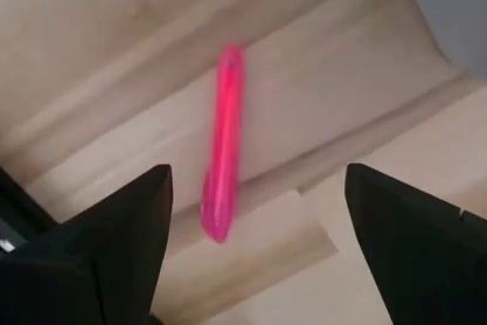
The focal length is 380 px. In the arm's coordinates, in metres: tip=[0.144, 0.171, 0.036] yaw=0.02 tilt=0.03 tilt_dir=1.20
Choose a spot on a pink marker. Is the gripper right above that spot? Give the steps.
Pink marker: pixel (224, 143)
Where the gripper would land: (251, 122)
Gap right in the picture ≈ -0.012 m
Gap up in the picture ≈ -0.007 m
Picture right, in the arm's axes = (cos(yaw), sin(yaw)) = (cos(0.02), sin(0.02)) = (1.000, 0.020)
Picture up, in the arm's axes = (-sin(yaw), cos(yaw)) = (-0.020, 1.000)
Move = gap right × picture right + gap up × picture up = -0.012 × (1.000, 0.020) + (-0.007) × (-0.020, 1.000) = (-0.012, -0.007) m
Target = tip + move = (0.144, 0.171) + (-0.012, -0.007) = (0.132, 0.164) m
Distance to move = √((-0.012)² + (-0.007)²) = 0.014 m
Lined up (within 0.02 m)? 0.014 < 0.02, so yes
